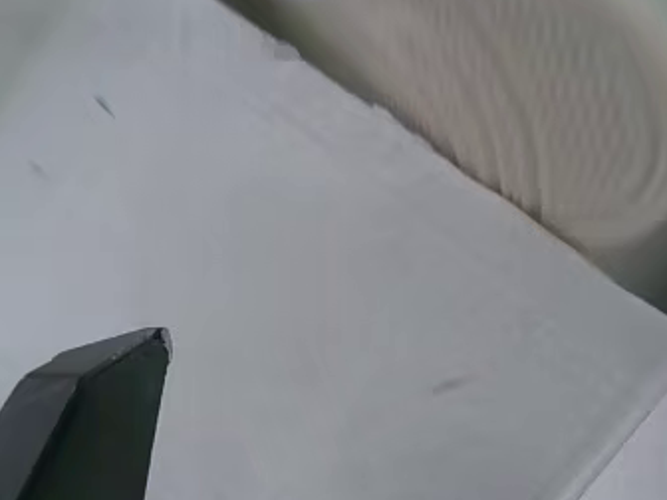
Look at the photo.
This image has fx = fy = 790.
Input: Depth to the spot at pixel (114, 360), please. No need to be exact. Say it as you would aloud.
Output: Eighty-five millimetres.
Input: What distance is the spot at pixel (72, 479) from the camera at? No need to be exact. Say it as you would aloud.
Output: Seventy-one millimetres.
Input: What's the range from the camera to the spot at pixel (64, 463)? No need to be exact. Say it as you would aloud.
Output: Seventy millimetres.
